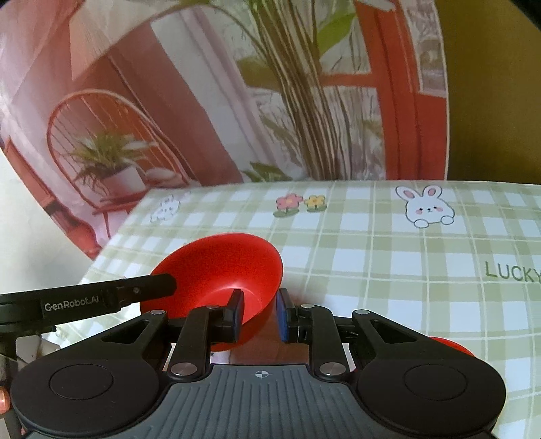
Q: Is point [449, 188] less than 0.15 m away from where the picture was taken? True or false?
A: False
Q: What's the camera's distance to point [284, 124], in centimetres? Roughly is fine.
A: 39
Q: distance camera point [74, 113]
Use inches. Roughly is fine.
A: 16
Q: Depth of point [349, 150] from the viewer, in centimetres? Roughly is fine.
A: 38
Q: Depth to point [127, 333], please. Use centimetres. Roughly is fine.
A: 7
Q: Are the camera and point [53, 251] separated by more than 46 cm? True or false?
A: True
